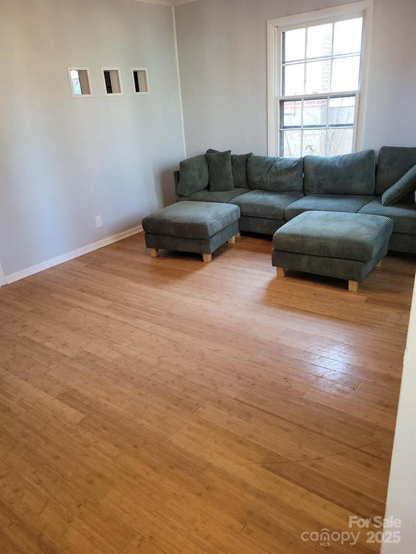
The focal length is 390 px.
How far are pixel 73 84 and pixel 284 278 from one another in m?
2.83

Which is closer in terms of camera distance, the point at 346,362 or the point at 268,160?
the point at 346,362

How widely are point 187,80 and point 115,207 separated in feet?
6.52

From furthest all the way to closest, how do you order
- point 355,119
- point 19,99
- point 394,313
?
point 355,119 > point 19,99 > point 394,313

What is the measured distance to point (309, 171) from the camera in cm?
421

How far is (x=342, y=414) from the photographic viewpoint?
187 cm

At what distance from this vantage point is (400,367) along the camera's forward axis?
2.14 metres

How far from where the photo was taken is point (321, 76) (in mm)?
4234

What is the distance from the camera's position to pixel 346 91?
412 cm

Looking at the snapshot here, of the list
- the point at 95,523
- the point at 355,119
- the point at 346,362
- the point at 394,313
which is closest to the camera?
the point at 95,523

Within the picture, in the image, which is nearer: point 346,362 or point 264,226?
point 346,362

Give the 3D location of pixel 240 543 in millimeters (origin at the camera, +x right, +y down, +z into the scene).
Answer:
(111, 925, 1347)

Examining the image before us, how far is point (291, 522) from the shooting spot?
1401mm

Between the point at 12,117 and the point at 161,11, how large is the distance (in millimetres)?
2475

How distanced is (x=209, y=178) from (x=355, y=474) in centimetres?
374

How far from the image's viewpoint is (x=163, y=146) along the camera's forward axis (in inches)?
200

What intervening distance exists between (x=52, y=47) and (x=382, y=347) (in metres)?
3.79

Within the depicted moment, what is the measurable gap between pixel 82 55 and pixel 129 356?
10.4ft

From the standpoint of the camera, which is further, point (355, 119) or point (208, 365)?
point (355, 119)

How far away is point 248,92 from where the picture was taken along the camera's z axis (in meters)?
4.67

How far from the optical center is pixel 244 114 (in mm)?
4797

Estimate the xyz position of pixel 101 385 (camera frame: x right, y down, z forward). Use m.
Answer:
(-0.60, 0.61, 2.19)

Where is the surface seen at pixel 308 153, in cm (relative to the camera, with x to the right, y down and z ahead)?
(118, -145, 458)
